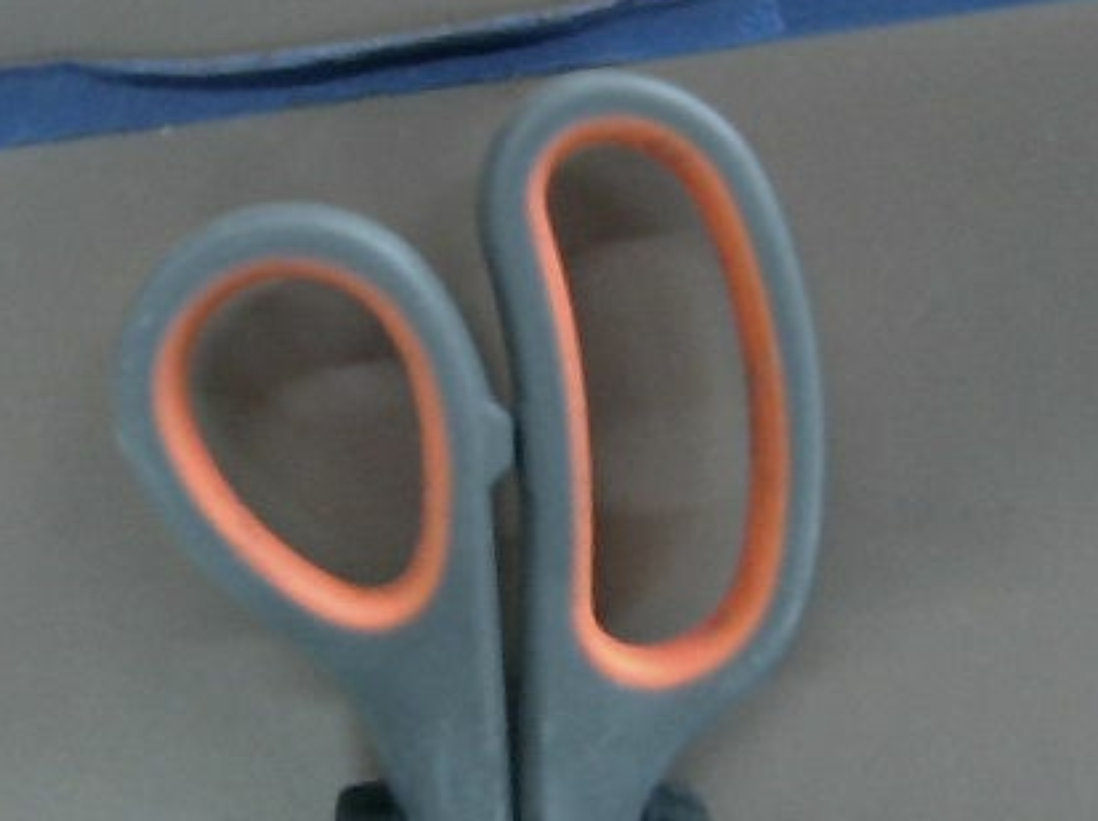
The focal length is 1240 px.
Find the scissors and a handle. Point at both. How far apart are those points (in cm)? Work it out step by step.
Scissors: pixel (522, 809), depth ≈ 14.4 cm
Handle: pixel (612, 708), depth ≈ 14.2 cm
Offset across the image ≈ 1.6 cm
Depth offset = 14.4 − 14.2 = 0.2 cm
Straight-line distance = √(offset across the image² + depth offset²) = √(1.6² + 0.2²) = 1.6 cm
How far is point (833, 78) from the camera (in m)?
0.15
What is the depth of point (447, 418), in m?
0.14
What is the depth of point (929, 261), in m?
0.15
